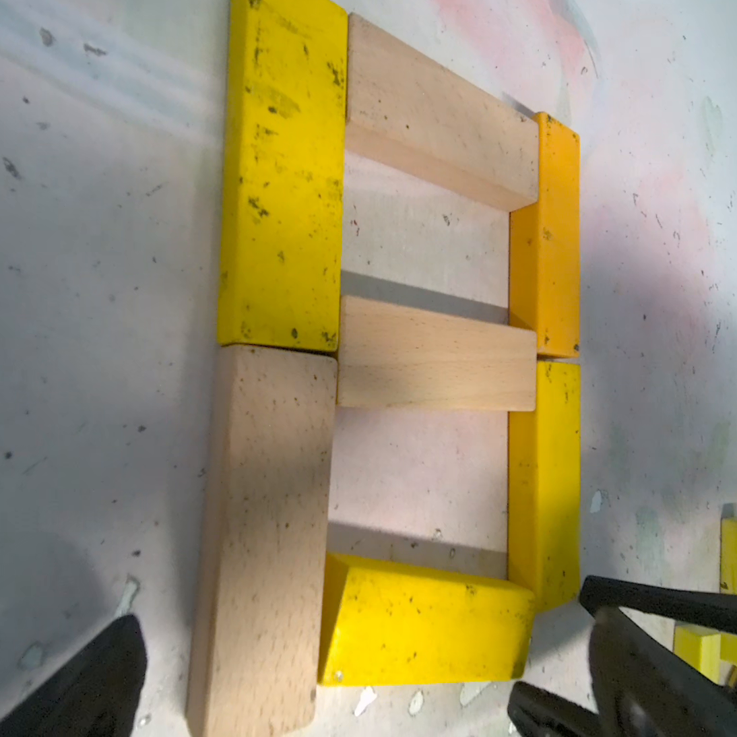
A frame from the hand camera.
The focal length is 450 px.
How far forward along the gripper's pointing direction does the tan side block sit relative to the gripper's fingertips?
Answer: The fingertips would draw level with the tan side block after a forward move of 1.7 cm.
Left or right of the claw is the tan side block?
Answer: To line up with the tan side block, the gripper must shift left.
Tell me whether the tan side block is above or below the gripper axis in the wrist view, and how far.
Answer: In the tool frame, the up-or-down offset from the tool line to the tan side block is 0.2 cm up.
